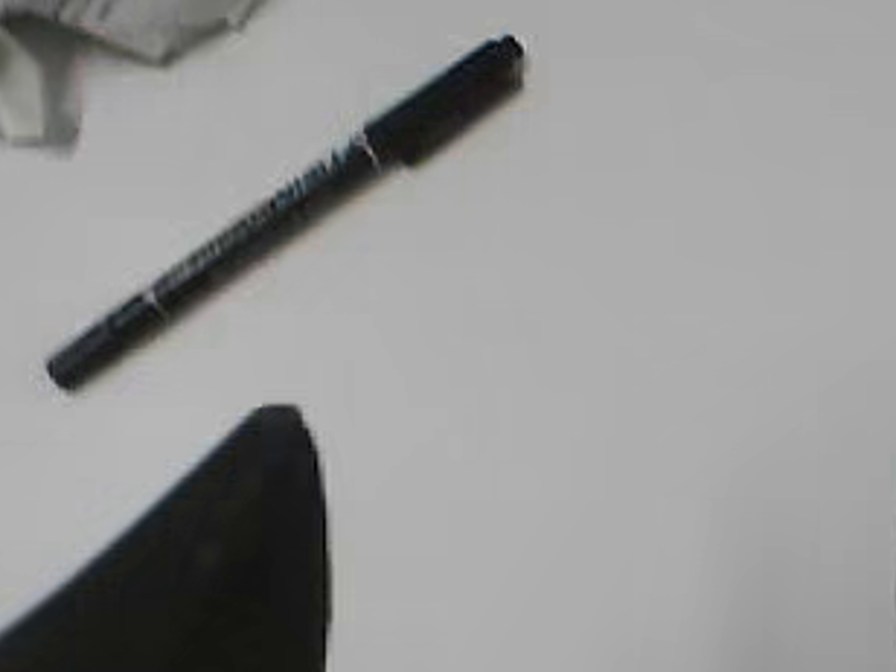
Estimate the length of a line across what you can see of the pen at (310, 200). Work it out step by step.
Physical size ≈ 13.8 cm
Edge pixels: (53, 382), (524, 50)
Apparent size = √((524 - 53)² + (382 - 50)²) = 576 px
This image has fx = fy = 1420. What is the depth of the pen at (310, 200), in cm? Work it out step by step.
Distance from the camera = focal length · physical size / apparent size = 1420 · 13.8 / 576 = 34.0 cm
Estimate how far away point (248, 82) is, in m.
0.370
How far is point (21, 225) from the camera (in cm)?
34.9
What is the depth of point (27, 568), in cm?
31.6
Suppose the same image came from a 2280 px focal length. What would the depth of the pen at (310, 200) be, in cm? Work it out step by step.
Distance from the camera = focal length · physical size / apparent size = 2280 · 13.8 / 576 = 54.6 cm
